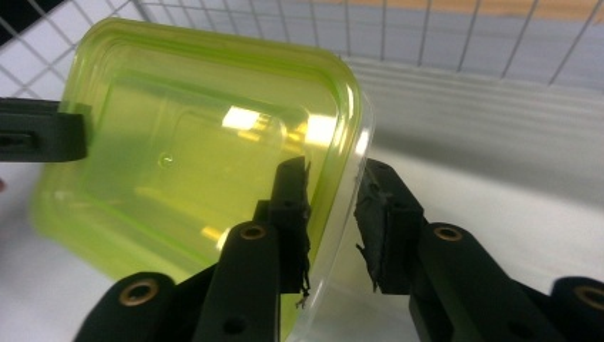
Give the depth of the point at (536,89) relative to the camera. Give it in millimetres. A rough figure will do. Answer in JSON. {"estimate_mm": 186}
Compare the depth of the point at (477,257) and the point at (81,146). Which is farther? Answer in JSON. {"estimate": "point at (81,146)"}
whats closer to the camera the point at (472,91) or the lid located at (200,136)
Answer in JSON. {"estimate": "lid located at (200,136)"}
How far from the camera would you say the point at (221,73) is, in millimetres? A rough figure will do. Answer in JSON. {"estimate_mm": 153}
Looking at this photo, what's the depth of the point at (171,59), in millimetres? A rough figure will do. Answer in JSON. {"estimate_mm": 160}
